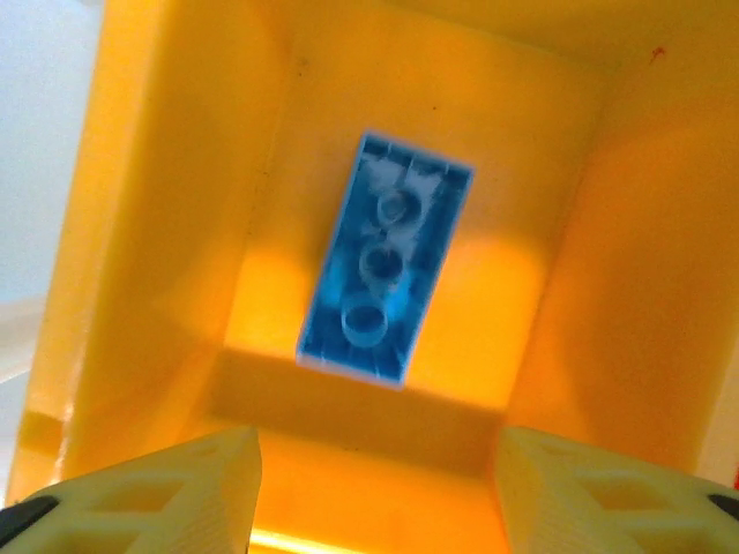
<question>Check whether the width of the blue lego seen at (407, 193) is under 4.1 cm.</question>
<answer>yes</answer>
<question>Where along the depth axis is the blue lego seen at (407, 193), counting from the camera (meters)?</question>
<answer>0.122 m</answer>
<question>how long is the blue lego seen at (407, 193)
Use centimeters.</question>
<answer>6.4 cm</answer>
